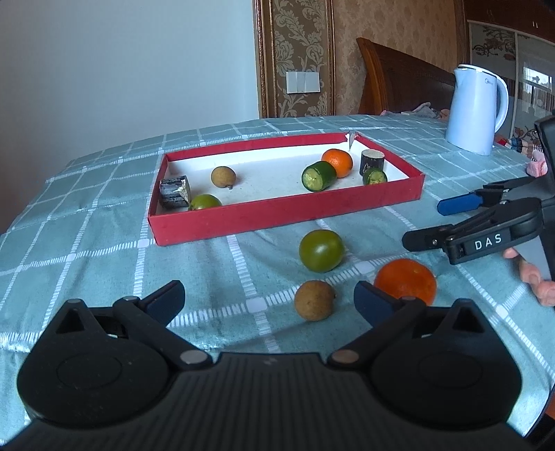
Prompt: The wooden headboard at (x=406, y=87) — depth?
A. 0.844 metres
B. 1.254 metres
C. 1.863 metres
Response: B

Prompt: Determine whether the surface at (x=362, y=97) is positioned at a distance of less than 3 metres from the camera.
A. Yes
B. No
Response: A

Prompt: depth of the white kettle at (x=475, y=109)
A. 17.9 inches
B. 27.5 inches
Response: A

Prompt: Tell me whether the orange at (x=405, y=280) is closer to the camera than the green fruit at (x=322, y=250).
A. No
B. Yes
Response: B

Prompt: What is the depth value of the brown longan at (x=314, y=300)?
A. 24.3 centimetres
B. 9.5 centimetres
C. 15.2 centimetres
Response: C

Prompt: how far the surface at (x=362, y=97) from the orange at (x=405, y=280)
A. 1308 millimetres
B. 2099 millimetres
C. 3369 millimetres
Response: A

